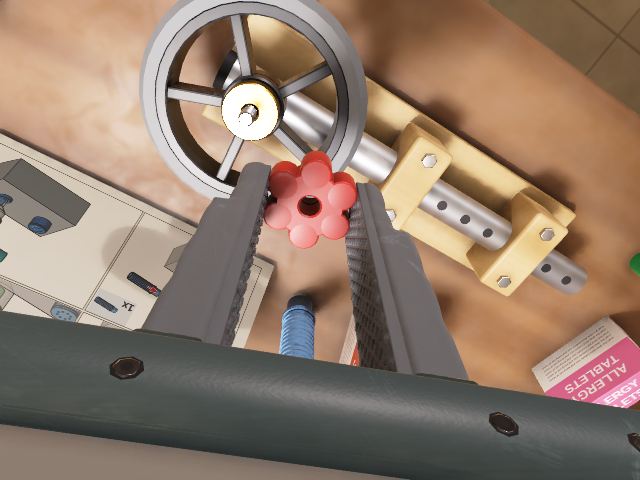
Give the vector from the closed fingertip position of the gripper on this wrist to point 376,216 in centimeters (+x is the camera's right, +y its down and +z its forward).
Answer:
(2.5, 1.0, -3.7)

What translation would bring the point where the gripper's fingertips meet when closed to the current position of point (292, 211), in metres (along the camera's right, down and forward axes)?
(-0.006, 0.006, -0.014)

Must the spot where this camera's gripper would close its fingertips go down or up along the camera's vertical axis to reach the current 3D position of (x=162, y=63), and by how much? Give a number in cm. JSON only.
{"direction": "up", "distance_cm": 7.3}

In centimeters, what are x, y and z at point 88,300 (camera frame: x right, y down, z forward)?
(-15.4, 4.0, 31.7)

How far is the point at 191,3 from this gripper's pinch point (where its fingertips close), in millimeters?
116

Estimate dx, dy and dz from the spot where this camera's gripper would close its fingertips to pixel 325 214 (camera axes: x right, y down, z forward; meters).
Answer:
(0.007, 0.008, -0.014)

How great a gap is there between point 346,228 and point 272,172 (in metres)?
0.038

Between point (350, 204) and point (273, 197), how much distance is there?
0.032 m

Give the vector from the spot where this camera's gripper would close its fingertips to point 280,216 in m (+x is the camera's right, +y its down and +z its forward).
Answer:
(-0.011, 0.008, -0.013)

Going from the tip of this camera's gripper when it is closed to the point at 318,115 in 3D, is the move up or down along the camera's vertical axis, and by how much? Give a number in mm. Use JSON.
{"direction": "up", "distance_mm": 60}

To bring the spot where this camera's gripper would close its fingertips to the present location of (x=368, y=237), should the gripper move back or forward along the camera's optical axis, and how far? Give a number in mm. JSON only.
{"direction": "back", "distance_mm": 52}

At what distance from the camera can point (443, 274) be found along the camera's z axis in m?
0.402

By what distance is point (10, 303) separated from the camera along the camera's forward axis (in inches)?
11.67

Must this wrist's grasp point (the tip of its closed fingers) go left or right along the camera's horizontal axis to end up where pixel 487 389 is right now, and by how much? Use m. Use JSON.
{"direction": "right", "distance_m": 0.034}

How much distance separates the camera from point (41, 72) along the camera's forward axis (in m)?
0.328

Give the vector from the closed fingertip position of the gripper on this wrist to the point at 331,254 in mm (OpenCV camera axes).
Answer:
(14, 30, 186)

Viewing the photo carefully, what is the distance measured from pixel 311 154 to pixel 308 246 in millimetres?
38

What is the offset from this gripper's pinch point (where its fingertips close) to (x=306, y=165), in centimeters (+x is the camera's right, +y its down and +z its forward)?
(0.0, -1.1, -2.3)

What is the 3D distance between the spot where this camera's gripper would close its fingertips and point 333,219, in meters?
0.019

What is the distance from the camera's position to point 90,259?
33.0cm
